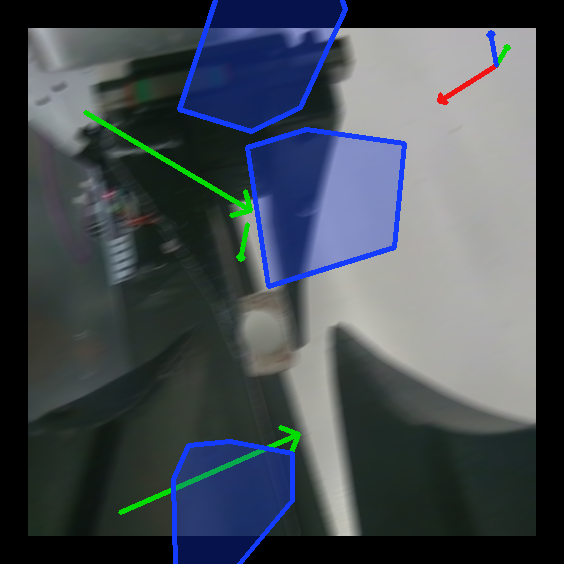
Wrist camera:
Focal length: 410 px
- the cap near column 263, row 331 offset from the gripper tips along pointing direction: 14 millimeters.
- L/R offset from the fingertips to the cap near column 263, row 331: Left: 2 millimeters.
